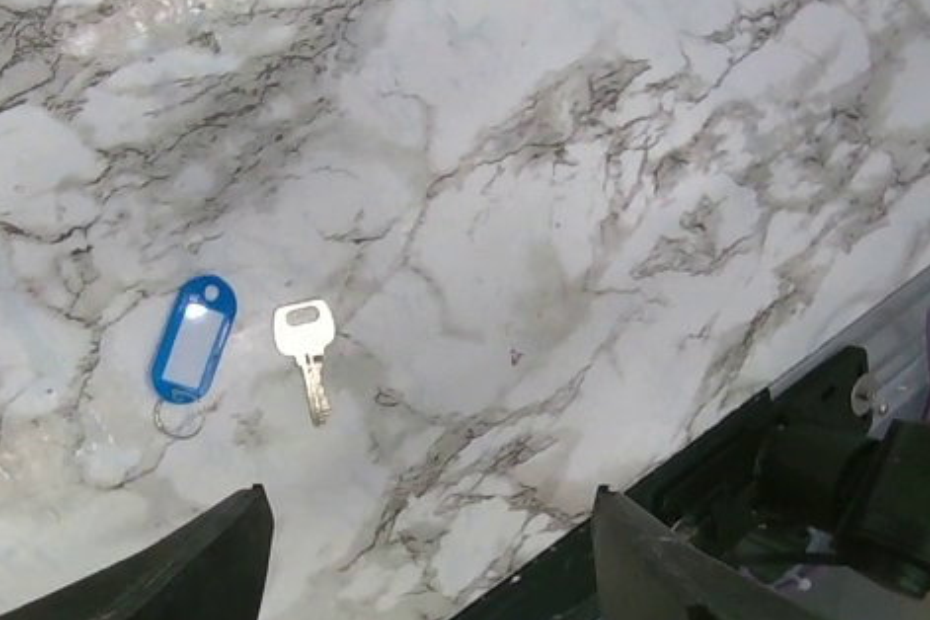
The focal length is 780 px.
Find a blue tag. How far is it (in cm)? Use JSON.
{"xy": [202, 318], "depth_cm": 28.6}
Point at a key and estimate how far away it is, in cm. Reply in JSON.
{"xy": [303, 324], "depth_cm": 30.8}
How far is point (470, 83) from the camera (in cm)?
32.2
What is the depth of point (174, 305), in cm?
28.0
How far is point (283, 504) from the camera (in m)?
0.324
